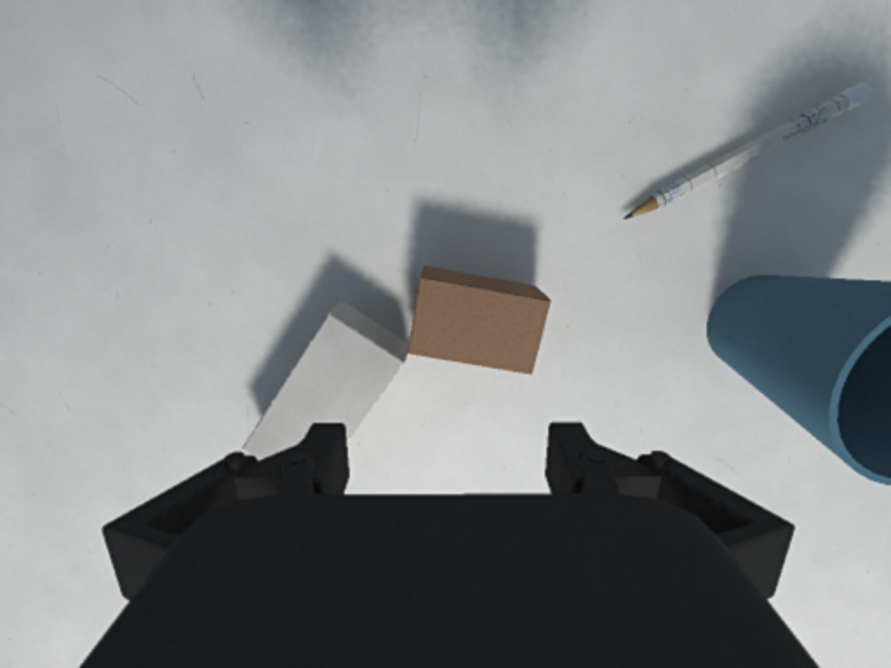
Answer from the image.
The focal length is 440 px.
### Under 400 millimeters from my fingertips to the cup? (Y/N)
Y.

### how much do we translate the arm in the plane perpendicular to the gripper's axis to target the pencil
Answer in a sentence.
Getting the TCP in line with the pencil takes 155 millimeters right and 89 millimeters up.

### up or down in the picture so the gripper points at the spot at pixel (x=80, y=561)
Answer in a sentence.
Judging by the wrist camera, the tool tip reaches alignment with the spot at pixel (x=80, y=561) by moving down.

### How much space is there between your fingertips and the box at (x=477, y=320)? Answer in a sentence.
The box at (x=477, y=320) sits 99 millimeters from the gripper's fingertips.

